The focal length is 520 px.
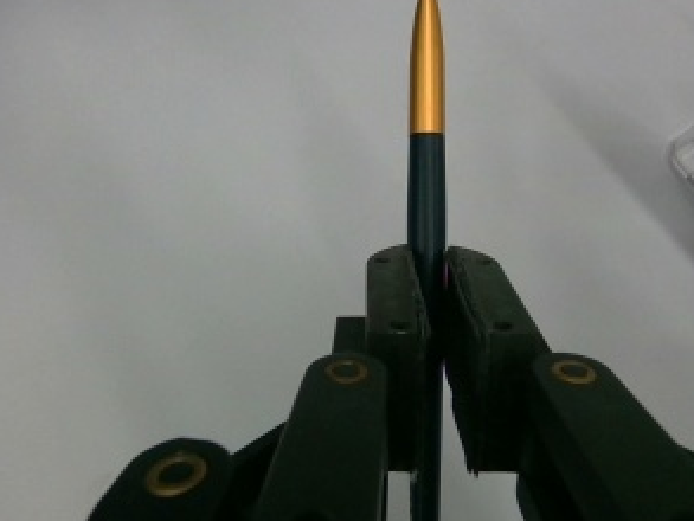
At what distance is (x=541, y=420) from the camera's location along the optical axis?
6.3cm

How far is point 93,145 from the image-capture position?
195 millimetres

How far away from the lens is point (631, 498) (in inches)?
1.82

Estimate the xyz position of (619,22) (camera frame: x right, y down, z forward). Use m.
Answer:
(0.104, -0.091, 0.188)

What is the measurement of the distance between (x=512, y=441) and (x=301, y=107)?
0.149 metres

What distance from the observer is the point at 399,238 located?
174mm

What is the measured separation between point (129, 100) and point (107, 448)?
0.405 ft

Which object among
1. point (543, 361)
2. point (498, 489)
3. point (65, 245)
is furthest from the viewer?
point (65, 245)

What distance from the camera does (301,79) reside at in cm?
19.4

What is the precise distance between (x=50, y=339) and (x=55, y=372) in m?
0.011

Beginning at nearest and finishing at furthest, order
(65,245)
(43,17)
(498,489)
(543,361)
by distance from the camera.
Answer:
(543,361) < (498,489) < (65,245) < (43,17)

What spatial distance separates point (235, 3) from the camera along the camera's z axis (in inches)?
8.10

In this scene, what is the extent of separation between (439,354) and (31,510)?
0.482 ft

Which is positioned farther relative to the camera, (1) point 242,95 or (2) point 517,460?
(1) point 242,95

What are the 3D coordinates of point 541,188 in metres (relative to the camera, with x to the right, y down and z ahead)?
(0.068, -0.025, 0.174)

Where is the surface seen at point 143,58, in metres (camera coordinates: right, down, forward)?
(-0.078, -0.078, 0.203)

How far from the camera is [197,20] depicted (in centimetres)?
20.5

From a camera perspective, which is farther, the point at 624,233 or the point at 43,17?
the point at 43,17

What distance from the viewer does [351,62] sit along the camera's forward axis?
0.194m

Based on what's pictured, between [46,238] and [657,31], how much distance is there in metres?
0.236

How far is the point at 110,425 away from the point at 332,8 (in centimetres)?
16.9

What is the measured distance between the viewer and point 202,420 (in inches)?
6.51

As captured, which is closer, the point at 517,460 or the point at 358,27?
the point at 517,460
